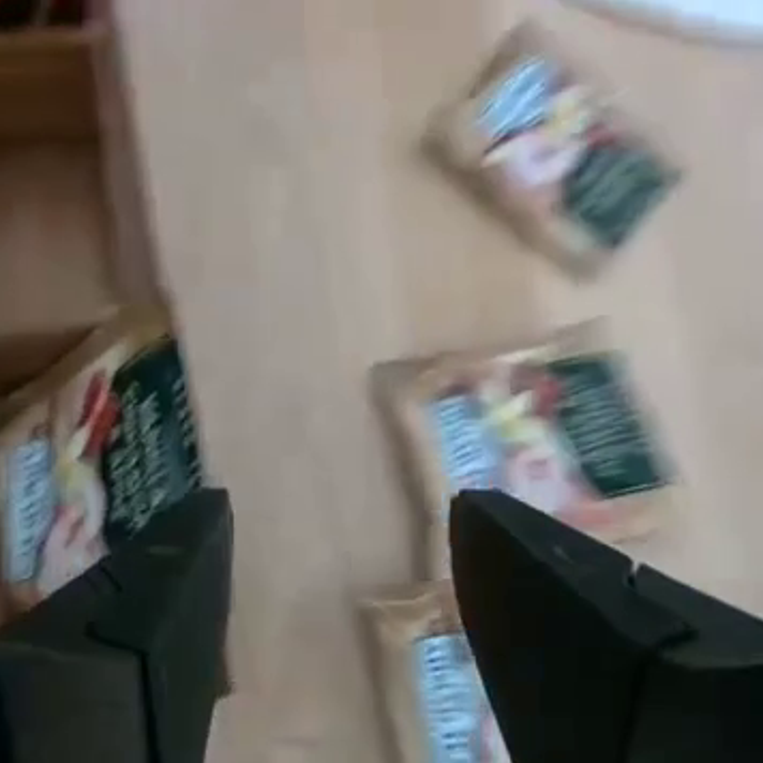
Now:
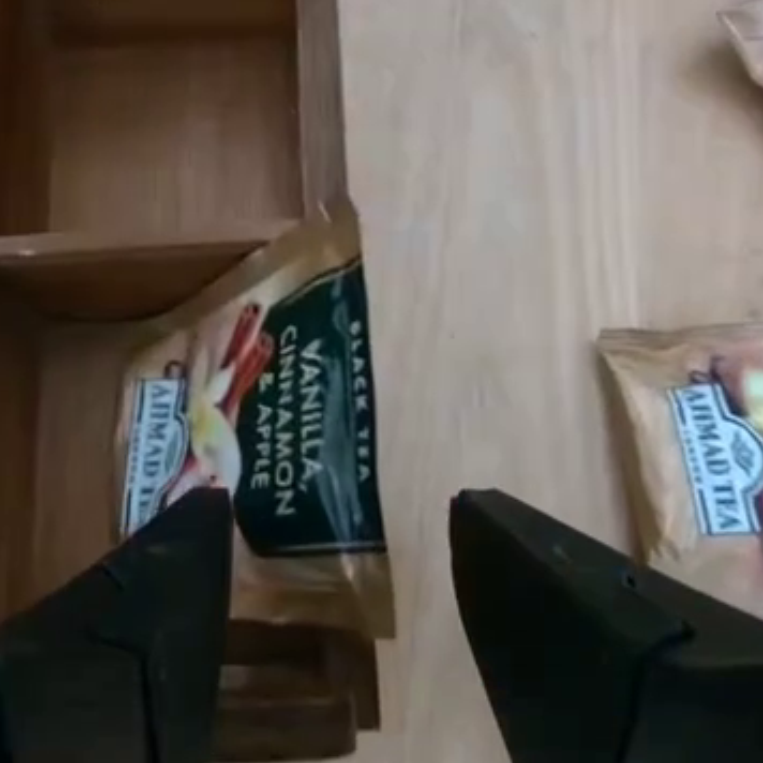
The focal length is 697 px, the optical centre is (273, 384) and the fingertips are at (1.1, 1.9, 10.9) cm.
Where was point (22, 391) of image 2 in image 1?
out of view
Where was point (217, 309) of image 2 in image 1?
[72, 377]
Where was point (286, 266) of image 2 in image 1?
[122, 339]
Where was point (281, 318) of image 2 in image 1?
[124, 378]
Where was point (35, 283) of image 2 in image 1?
out of view
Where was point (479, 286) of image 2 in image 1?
[275, 336]
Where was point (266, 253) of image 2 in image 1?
[104, 331]
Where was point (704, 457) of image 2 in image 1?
[454, 453]
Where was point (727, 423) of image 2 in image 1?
[469, 424]
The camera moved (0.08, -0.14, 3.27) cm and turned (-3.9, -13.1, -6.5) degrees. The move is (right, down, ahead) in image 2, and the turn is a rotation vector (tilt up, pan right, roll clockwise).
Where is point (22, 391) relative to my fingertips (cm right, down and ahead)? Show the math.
Same point in image 1: out of view, so can't triangulate
Estimated depth ≈ 15.7 cm
Right of the camera = (x - centre x) × depth / focal length = (22 - 273) × 15.7 / 697 = -5.7 cm
Down from the camera = (y - centre y) × depth / focal length = (391 - 384) × 15.7 / 697 = 0.2 cm
Offset = (right, down, depth) - fingertips = (-5.7, 0.2, 15.7) - (1.1, 1.9, 10.9) = (-6.8, -1.7, 4.8) cm
Between the fingers? no
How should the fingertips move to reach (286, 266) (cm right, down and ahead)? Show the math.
Same point in image 1: (122, 339)
Lens distortion: small
With the camera's turn undone = (122, 339) rotated by (3.9, 13.1, 6.5) degrees = (292, 285)
Parallax in y = 285 - 266 = 19 px
Pixels from centre = 285 - 384 = -99 px
Depth = (focal length × move down - pixels from centre × move ahead) / parallax = (697 × (-0.14) - (-99) × 3.27) / 19 = (-97.58 - (-323.73)) / 19 = 226.15 / 19 = 11.9 cm
Right of the camera = (x - centre x) × depth / focal length = (286 - 273) × 11.9 / 697 = 0.2 cm
Down from the camera = (y - centre y) × depth / focal length = (266 - 384) × 11.9 / 697 = -2.0 cm
Offset = (right, down, depth) - fingertips = (0.2, -2.0, 11.9) - (1.1, 1.9, 10.9) = (-0.9, -3.9, 1.0) cm
Between the fingers? no
